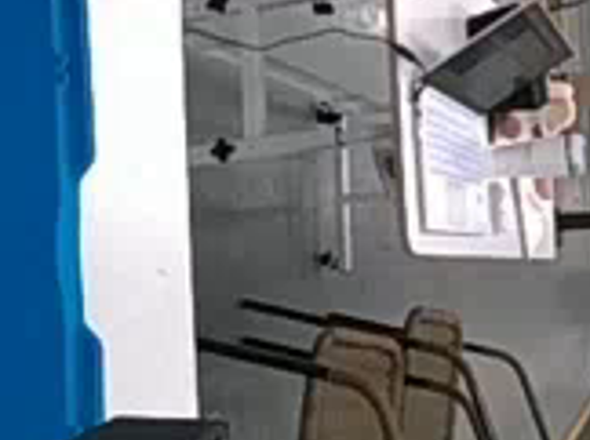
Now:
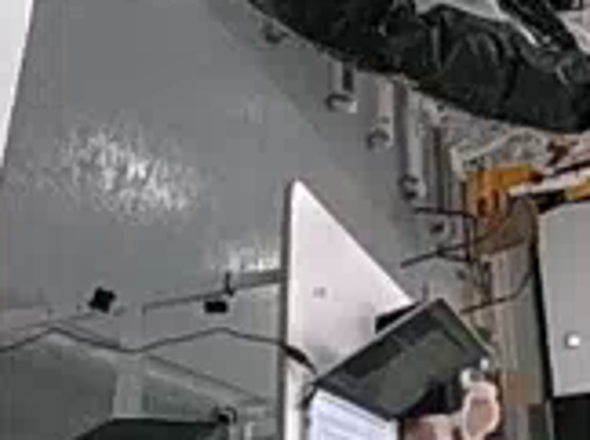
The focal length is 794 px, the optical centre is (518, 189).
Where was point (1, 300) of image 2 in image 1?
hidden
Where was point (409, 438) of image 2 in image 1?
[498, 130]
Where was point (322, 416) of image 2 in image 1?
[428, 108]
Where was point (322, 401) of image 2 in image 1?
[428, 95]
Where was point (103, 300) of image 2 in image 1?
[218, 2]
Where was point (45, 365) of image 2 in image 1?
hidden
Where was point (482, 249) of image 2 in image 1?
out of view
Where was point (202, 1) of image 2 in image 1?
out of view
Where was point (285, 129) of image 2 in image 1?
out of view
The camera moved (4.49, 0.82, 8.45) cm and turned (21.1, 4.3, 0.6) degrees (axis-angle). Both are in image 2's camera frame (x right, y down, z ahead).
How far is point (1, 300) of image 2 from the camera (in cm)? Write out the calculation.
Same point in image 1: hidden, so can't triangulate
Estimated depth: about 153.7 cm
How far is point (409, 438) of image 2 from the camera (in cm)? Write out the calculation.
Same point in image 1: (498, 130)
Lens distortion: small
Corrected for the turn = (498, 130) rotated by (-21.1, -4.3, -0.6) degrees = (436, 431)
Parallax in x = 436 - 409 = 27 px
Pixels from centre = 436 - 518 = -82 px
Depth = (focal length * move right - pixels from centre * move ahead) / parallax = (794 * 4.49 - (-82) * 8.45) / 27 = (3565.06 - (-692.9)) / 27 = 4257.96 / 27 = 157.7 cm
